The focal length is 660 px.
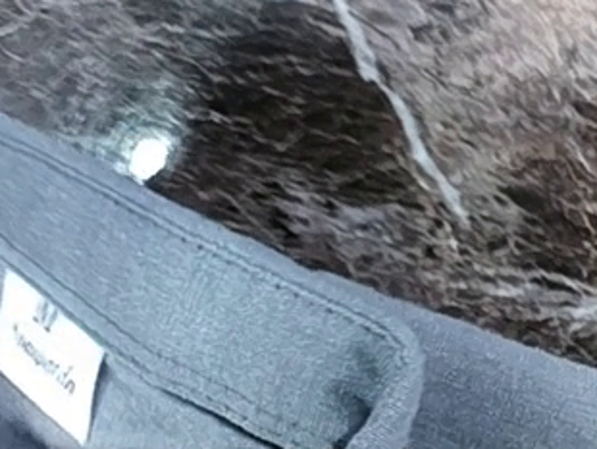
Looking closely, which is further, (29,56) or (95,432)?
(29,56)

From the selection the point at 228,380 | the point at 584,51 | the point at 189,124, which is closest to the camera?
the point at 228,380

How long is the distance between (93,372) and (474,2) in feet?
0.405

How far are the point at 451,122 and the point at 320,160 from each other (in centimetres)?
3.3

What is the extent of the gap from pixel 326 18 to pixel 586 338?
0.331 ft

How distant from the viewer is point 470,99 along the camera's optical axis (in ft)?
0.496

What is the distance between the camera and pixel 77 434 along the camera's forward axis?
14.1 cm

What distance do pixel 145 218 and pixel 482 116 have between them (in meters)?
0.082

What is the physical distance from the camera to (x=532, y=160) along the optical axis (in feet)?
0.485

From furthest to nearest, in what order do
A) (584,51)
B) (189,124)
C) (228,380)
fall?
(189,124)
(584,51)
(228,380)

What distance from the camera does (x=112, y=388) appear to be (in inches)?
5.26

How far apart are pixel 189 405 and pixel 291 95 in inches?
3.07

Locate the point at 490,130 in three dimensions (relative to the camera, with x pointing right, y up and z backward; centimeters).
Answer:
(4.5, 2.2, -15.0)

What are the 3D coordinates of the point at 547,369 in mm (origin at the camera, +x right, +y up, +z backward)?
(53, -32, -134)

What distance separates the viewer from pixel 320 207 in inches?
6.22

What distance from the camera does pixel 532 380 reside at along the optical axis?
0.439 ft

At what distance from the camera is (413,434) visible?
140mm

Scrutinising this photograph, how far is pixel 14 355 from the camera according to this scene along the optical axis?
0.142m

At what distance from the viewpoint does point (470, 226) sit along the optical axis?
0.150 m

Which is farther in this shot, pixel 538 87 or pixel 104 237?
pixel 538 87

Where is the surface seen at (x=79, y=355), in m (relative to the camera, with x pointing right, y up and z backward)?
(-0.046, -0.028, -0.133)

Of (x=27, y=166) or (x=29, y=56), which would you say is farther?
(x=29, y=56)
